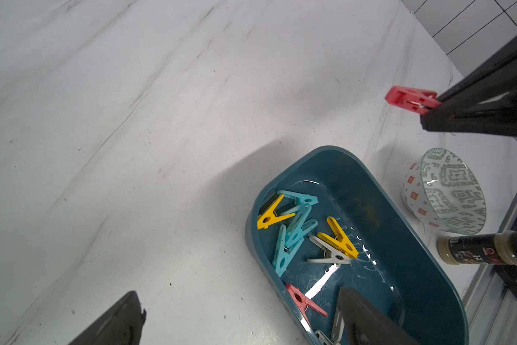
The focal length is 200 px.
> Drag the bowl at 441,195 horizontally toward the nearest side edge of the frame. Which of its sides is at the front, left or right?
right
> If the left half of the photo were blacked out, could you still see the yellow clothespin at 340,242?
yes
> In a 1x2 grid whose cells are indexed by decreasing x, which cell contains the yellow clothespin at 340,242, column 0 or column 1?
column 0
